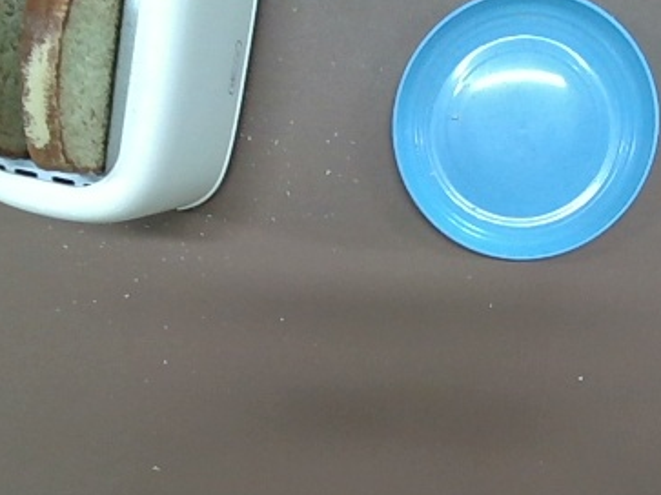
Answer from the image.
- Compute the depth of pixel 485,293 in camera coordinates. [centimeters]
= 57.0
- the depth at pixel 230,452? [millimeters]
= 620
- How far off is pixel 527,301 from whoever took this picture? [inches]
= 22.3
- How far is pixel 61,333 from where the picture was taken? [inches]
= 24.5
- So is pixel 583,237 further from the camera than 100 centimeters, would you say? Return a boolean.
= False
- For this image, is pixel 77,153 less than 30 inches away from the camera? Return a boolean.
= True
